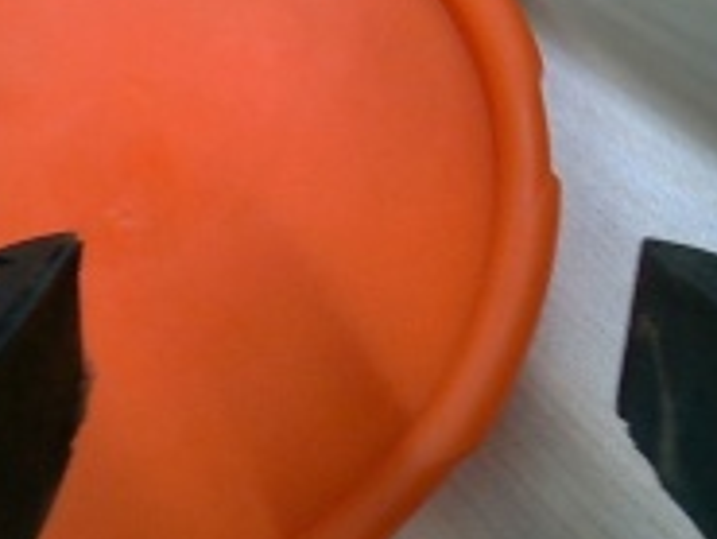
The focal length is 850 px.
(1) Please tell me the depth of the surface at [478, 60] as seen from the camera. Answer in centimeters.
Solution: About 14.0 cm
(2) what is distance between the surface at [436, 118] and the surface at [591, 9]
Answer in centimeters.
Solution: About 3.9 cm
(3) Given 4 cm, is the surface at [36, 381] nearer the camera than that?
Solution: No
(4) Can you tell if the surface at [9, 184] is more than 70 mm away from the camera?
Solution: Yes
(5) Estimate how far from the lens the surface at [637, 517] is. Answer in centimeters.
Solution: About 13.1 cm
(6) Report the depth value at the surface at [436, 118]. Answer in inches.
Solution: About 5.6 in
